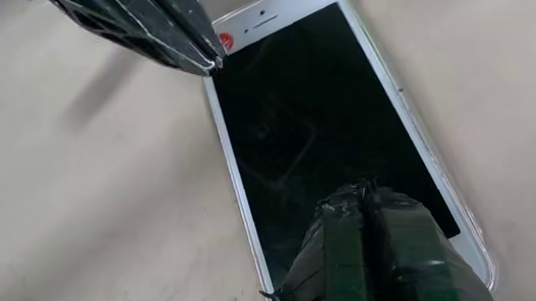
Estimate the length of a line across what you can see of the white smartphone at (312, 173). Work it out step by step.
Real span ≈ 6.3 cm
Endpoints: (241, 209), (416, 123)
Span in the image = sqrt((416 - 241)^2 + (209 - 123)^2) = 195 px
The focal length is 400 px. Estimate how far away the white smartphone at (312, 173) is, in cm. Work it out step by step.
Depth = focal length * real span / span in the image = 400 * 6.3 / 195 = 12.9 cm
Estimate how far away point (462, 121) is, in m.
0.122
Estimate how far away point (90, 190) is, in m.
0.157
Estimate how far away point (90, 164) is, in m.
0.161
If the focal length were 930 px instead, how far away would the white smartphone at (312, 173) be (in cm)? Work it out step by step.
Depth = focal length * real span / span in the image = 930 * 6.3 / 195 = 30.0 cm
